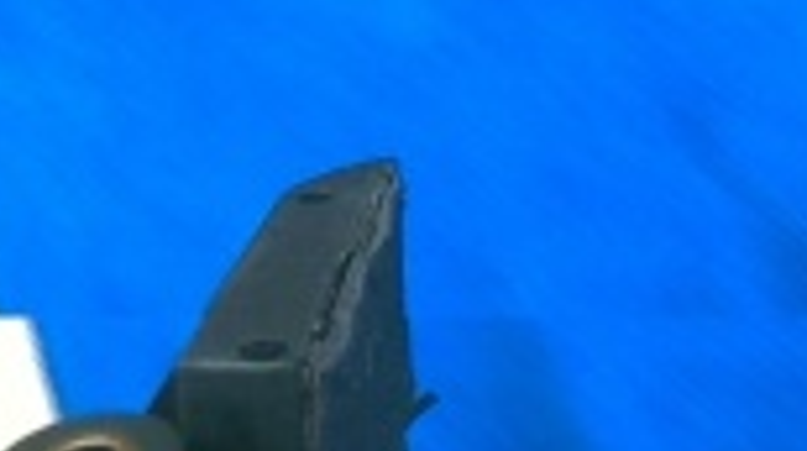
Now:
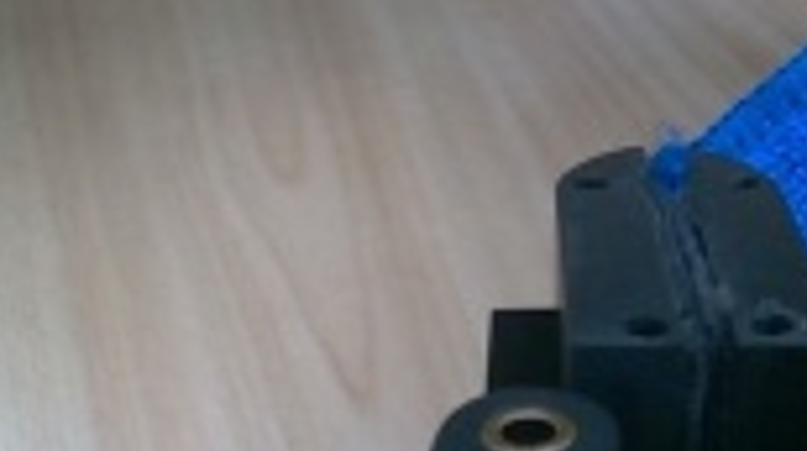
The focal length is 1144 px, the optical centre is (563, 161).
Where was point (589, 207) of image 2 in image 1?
on the gripper
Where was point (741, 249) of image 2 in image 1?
on the gripper
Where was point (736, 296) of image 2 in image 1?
on the gripper
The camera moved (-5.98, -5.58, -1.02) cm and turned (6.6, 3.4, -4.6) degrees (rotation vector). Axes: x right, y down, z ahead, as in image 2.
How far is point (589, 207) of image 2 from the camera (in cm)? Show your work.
Match in image 1: it moves with the camera, so can't triangulate
Depth by eye ≈ 9.7 cm
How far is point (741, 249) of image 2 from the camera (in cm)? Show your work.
Match in image 1: it moves with the camera, so can't triangulate
Depth by eye ≈ 8.9 cm
